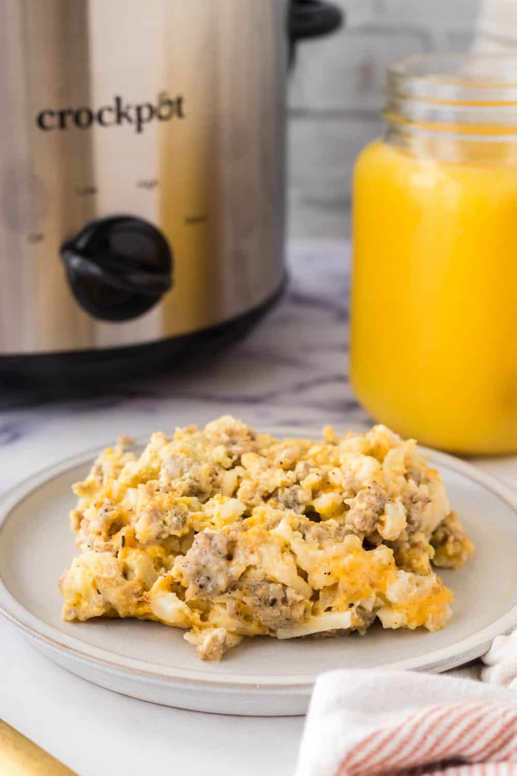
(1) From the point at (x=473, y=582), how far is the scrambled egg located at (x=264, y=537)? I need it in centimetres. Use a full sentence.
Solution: Taking depth into account, the point at (x=473, y=582) and the scrambled egg located at (x=264, y=537) are 8.6 cm apart.
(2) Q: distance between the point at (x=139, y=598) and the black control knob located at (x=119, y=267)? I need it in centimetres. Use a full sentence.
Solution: Taking depth into account, the point at (x=139, y=598) and the black control knob located at (x=119, y=267) are 18.8 cm apart.
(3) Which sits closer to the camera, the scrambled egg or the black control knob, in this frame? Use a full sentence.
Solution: Depth-wise, of the scrambled egg and the black control knob, the nearer is the scrambled egg.
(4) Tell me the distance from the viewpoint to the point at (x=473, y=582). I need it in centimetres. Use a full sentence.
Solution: The point at (x=473, y=582) lies at roughly 54.9 cm from the camera.
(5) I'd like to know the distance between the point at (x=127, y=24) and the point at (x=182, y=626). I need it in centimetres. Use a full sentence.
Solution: The Euclidean distance from the point at (x=127, y=24) to the point at (x=182, y=626) measures 26.4 cm.
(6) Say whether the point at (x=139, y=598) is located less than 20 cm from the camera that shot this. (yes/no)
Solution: No.
